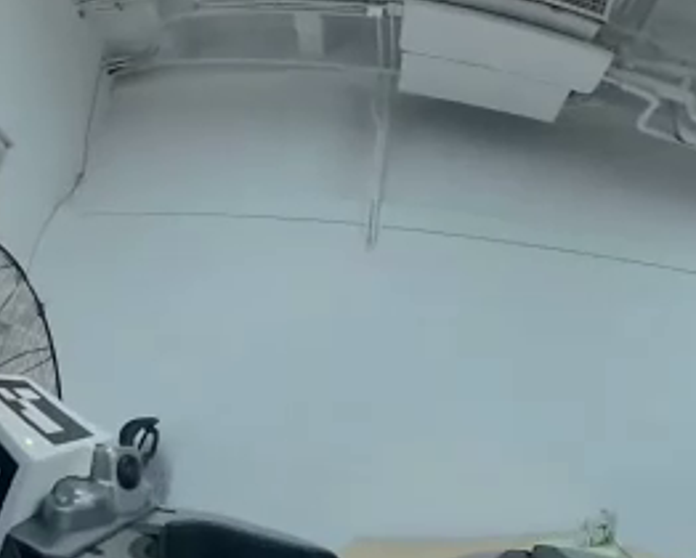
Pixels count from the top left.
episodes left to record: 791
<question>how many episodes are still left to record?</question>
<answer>791 episodes</answer>
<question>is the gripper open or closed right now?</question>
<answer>i can't tell for sure, since no gripper jaws are clearly visible in this view.</answer>
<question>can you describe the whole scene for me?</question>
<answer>the view is mostly a big, plain pale wall, with a white boxy unit and some pipes up near the top. part of a round wire cage, like a fan's, shows at the left edge. along the bottom there's some grey and black equipment and a bit of a tan surface.</answer>
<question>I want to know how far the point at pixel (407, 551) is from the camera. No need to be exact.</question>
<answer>1.2 m.</answer>
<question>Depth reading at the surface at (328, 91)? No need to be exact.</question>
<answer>2.4 m.</answer>
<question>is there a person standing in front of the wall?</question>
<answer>no, nobody's there</answer>
